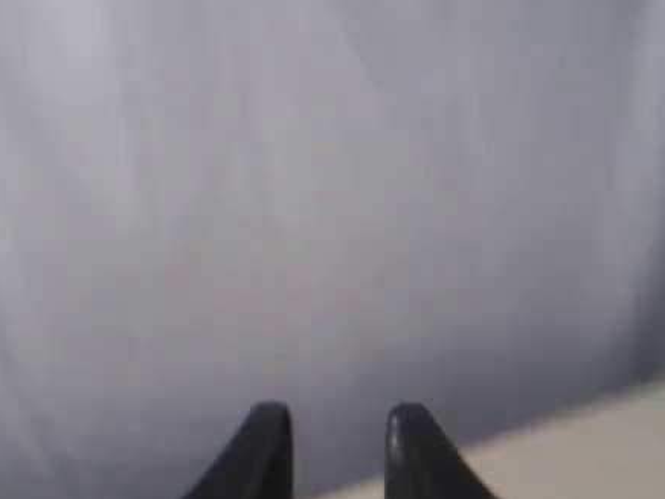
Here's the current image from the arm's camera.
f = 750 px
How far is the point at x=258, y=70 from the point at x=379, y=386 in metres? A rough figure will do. 0.37
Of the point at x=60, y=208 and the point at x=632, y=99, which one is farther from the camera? point at x=632, y=99
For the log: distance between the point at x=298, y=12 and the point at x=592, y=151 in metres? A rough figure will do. 0.38
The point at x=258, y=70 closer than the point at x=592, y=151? yes
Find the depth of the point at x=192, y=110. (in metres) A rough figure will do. 0.69
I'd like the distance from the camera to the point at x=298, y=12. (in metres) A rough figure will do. 0.70
